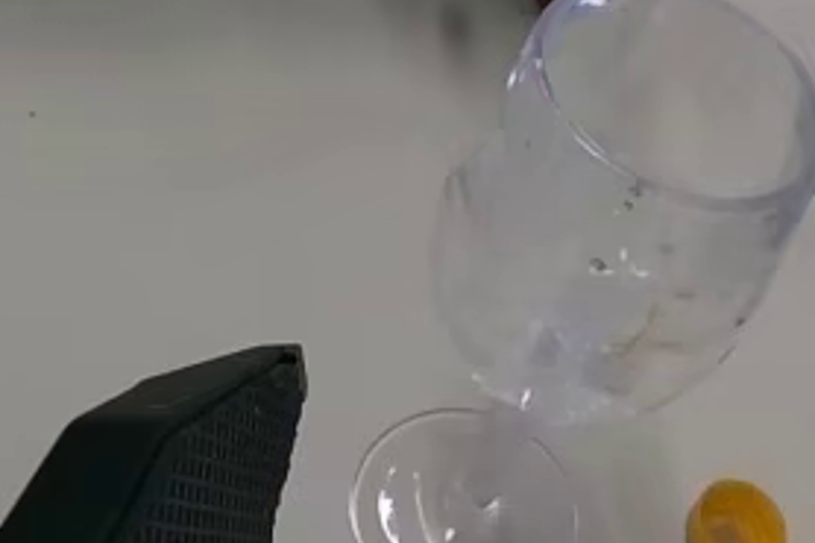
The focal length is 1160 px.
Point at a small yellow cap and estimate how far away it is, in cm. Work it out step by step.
Location: (734, 526)
Edges: (687, 531), (787, 531)
Apparent size = 787 - 687 = 100 px
Real size ~ 3.2 cm
Depth = focal length * real size / apparent size = 1160 * 3.2 / 100 = 37.1 cm
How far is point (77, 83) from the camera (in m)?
0.386
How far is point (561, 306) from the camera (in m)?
0.226
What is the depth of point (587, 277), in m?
0.218
